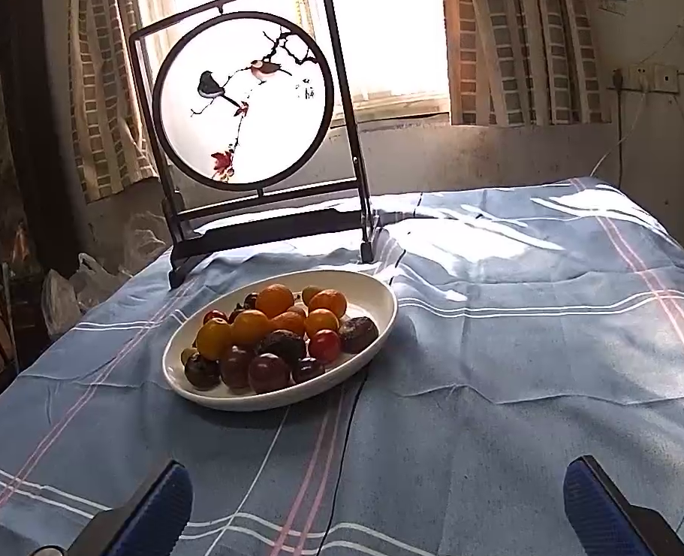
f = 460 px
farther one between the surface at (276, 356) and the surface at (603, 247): The surface at (603, 247).
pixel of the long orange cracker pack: Long orange cracker pack not found.
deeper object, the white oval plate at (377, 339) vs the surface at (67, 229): The surface at (67, 229).
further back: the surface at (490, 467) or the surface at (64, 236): The surface at (64, 236).
